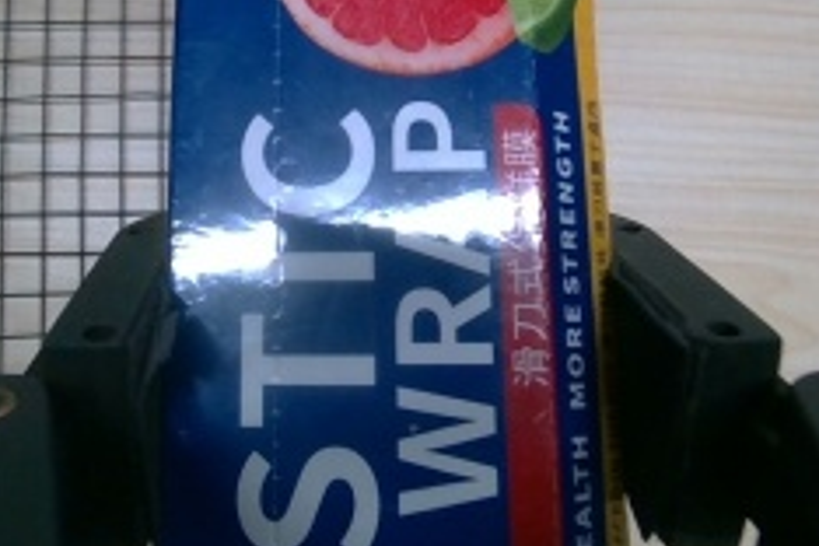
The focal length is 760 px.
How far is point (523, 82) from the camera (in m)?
0.09
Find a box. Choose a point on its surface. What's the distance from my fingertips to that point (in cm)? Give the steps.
Where the fingertips would meet: pixel (369, 267), depth: about 11.4 cm
Box: pixel (390, 491), depth: about 7.9 cm
Forward = object depth - fingertip depth = 7.9 - 11.4 = -3.5 cm
Right of the fingertips: about -0.1 cm
Down from the fingertips: about 2.1 cm
Straight-line distance = sqrt(forward^2 + right^2 + down^2) = sqrt((-3.5)^2 + (-0.1)^2 + 2.1^2) = 4.1 cm
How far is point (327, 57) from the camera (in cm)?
8.7
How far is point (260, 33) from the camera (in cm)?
8.7
